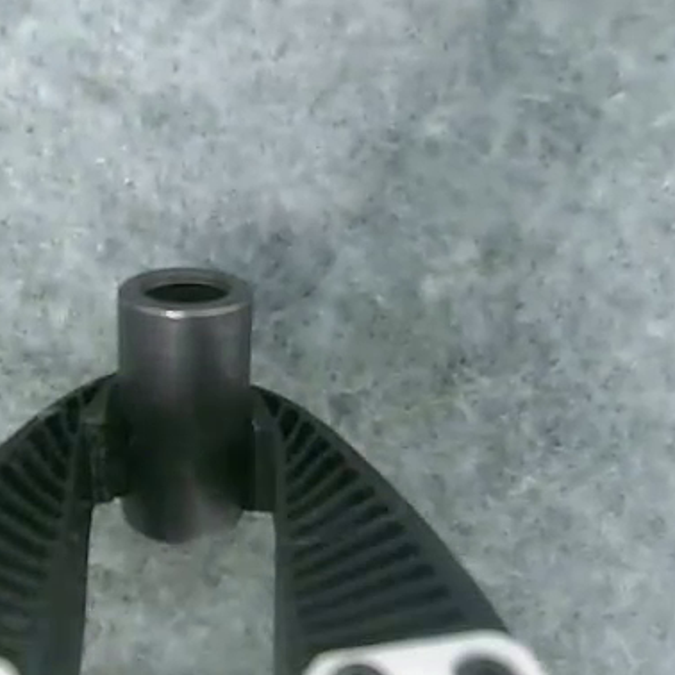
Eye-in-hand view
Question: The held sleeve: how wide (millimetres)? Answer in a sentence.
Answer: A grasp on the held sleeve requires a jaw opening of about 20 millimetres.

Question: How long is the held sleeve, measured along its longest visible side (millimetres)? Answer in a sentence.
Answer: The physical length of the held sleeve comes to roughly 40 millimetres.

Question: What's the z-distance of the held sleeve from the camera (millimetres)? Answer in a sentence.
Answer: The held sleeve lies at roughly 108 millimetres from the camera.

